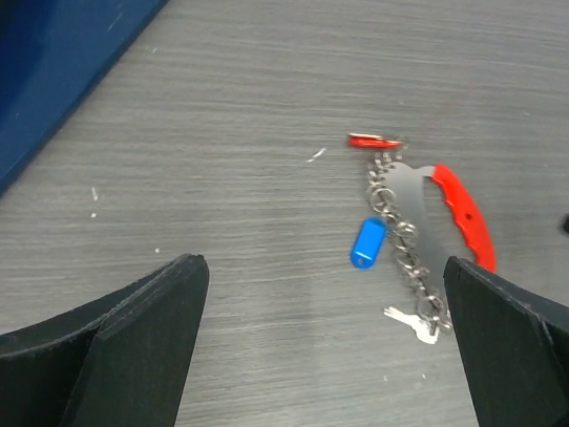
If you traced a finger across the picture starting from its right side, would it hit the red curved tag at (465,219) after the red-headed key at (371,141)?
no
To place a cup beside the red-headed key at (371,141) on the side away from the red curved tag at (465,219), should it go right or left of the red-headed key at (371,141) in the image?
left
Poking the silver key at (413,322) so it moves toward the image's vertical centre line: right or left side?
right
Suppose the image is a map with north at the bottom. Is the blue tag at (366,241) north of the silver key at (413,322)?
no
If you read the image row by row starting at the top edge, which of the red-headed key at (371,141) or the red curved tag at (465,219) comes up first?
the red-headed key
